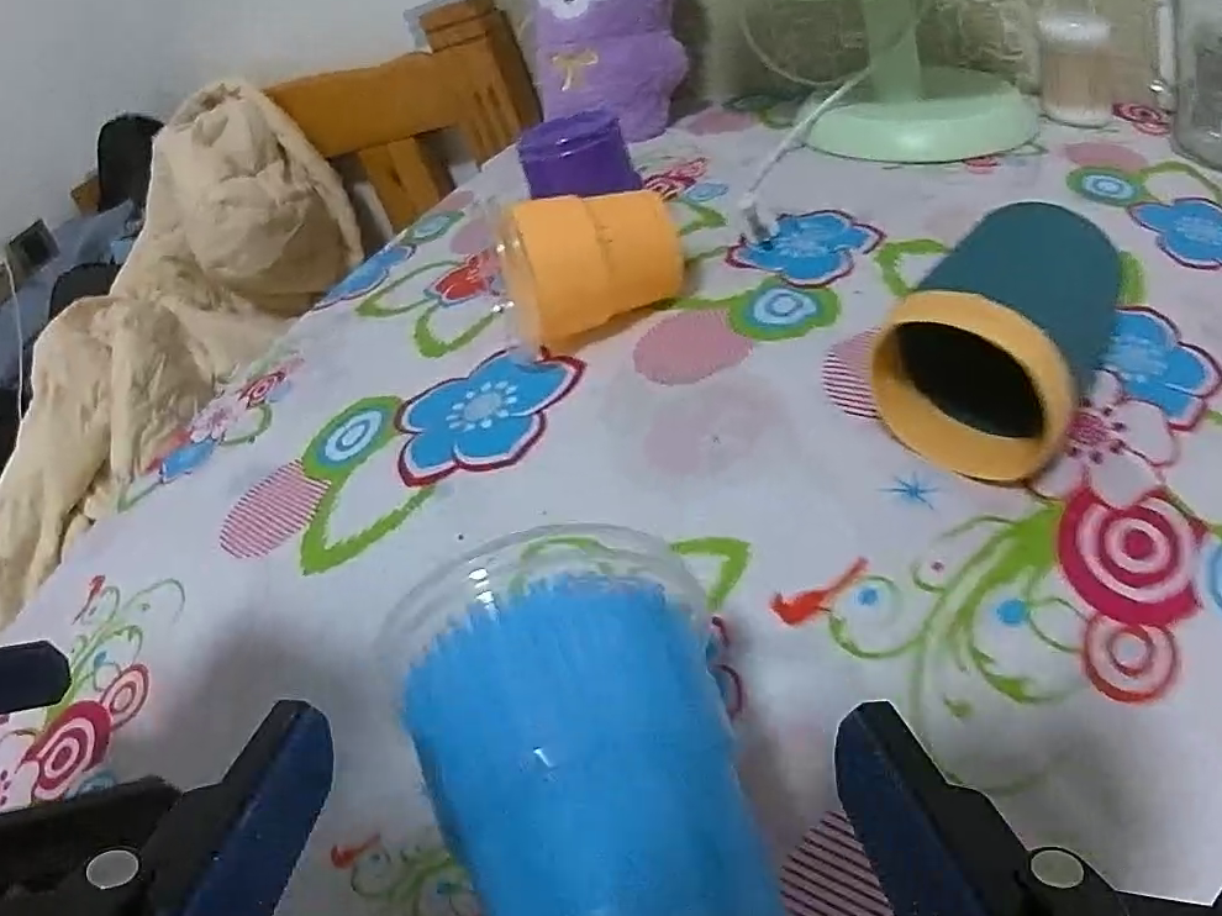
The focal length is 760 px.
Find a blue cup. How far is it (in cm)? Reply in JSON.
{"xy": [601, 803], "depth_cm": 11.9}
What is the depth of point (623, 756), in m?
0.12
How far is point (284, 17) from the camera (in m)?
0.69
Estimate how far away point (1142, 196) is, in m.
0.31
